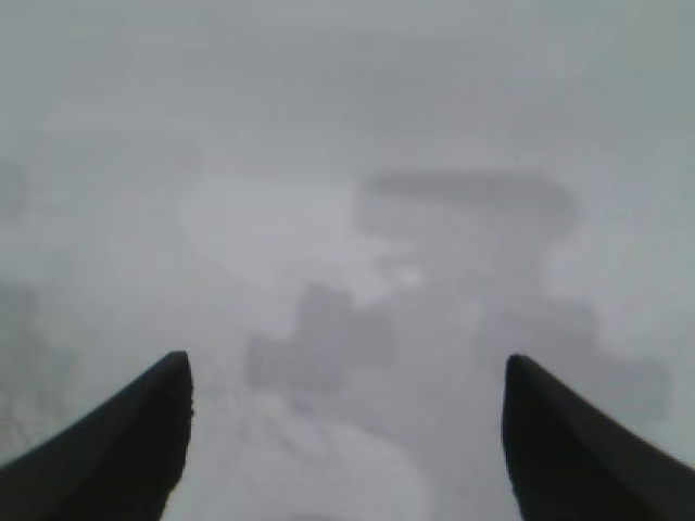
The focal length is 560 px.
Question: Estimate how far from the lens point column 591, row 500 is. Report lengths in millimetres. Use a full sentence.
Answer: The distance between the lens and point column 591, row 500 is 84 millimetres.

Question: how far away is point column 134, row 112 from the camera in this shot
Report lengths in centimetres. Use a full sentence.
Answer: From the lens, point column 134, row 112 is about 28.3 centimetres away.

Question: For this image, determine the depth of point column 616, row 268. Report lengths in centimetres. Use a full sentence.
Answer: The camera sees point column 616, row 268 at a depth of 23.0 centimetres.

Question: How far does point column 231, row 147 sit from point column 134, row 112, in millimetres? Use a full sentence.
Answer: The Euclidean distance from point column 134, row 112 to point column 231, row 147 measures 57 millimetres.

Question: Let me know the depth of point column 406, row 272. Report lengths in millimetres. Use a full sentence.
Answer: Point column 406, row 272 is at a depth of 248 millimetres.

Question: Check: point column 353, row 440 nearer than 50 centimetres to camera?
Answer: Yes

